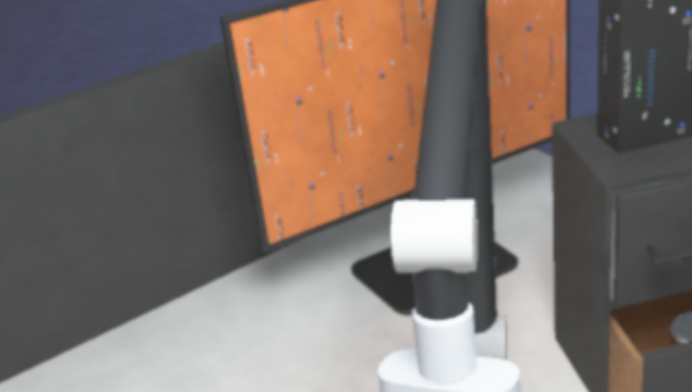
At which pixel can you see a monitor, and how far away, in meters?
(367,85), 1.475 meters

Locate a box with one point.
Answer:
(670, 46)

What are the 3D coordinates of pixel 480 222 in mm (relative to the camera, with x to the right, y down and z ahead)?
(157, 31, 1277)

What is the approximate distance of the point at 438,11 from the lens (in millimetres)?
1106

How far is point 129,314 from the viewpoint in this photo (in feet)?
5.38

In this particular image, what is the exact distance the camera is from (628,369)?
1255 millimetres

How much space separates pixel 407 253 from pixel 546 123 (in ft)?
2.68

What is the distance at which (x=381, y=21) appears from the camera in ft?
4.75

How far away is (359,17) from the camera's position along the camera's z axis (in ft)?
4.69

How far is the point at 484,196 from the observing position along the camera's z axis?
126.8 cm

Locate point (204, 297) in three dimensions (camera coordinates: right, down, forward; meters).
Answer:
(-0.209, 0.152, 1.677)

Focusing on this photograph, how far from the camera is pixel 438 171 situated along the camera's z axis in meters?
0.95

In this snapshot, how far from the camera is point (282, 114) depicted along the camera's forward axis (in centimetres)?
142.8

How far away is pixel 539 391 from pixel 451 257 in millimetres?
556
